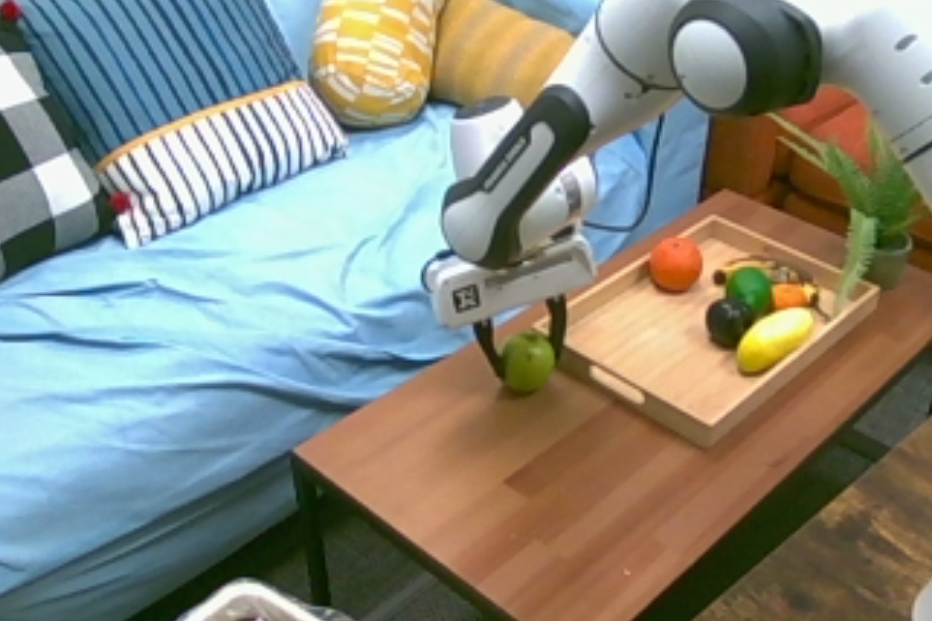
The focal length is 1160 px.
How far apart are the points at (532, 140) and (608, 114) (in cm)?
7.8
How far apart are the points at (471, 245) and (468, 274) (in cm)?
16.7
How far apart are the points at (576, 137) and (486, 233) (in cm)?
16.0
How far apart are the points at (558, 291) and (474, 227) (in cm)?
25.2
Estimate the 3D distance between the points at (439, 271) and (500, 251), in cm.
19.0
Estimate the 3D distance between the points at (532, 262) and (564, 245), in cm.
4.3
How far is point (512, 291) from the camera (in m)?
1.358
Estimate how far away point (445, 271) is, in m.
1.325
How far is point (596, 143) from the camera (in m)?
1.052
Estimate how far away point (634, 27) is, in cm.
97.1
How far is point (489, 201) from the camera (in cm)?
113.0
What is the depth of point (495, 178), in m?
1.112
